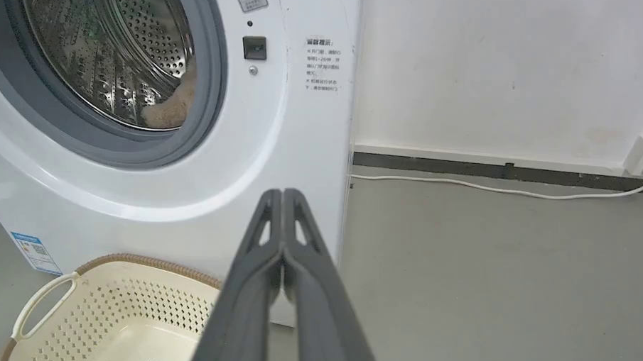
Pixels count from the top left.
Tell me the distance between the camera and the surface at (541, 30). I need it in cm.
Looks like 76 centimetres.

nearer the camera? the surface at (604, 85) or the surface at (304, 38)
It looks like the surface at (304, 38) is nearer.

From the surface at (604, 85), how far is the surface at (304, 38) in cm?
It's about 80 centimetres.

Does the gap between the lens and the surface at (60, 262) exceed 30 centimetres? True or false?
True

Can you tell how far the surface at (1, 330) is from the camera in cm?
55 centimetres or so.

